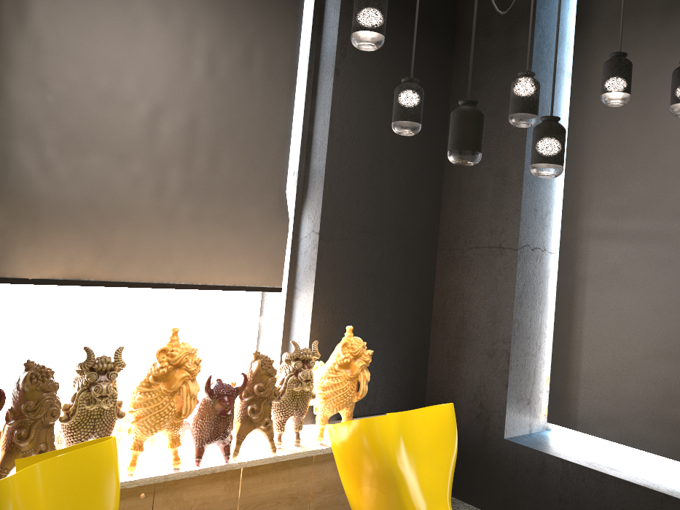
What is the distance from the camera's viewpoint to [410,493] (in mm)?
2946

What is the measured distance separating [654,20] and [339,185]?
7.40ft

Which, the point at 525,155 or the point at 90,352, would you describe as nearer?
the point at 90,352

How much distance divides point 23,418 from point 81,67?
5.60ft

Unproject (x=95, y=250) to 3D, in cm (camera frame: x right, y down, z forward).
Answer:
(-126, -3, 333)

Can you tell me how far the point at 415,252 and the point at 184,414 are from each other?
7.04 ft

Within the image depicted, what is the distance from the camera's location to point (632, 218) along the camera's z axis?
406cm

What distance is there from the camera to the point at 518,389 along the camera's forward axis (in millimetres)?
4267

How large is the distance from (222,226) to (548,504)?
8.33 ft

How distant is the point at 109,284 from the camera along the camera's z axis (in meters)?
3.39

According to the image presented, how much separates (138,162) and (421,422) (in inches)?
78.3

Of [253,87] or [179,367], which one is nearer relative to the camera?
[179,367]

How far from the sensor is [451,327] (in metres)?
4.57

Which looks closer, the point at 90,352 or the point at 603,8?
the point at 90,352

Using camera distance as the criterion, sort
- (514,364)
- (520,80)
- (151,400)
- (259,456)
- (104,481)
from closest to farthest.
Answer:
(104,481) → (520,80) → (151,400) → (259,456) → (514,364)

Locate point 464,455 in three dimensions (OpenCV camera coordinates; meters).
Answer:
(0.84, 1.34, 4.43)

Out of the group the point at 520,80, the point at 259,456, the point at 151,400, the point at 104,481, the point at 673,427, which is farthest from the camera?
the point at 673,427

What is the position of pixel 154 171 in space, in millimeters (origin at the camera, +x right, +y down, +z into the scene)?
(-1013, -457, 3504)

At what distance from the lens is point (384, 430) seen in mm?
2914

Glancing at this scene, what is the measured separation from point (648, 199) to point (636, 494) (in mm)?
1707

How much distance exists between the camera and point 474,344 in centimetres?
441

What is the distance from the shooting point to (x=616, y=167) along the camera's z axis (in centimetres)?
415

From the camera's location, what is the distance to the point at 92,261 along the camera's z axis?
3327mm
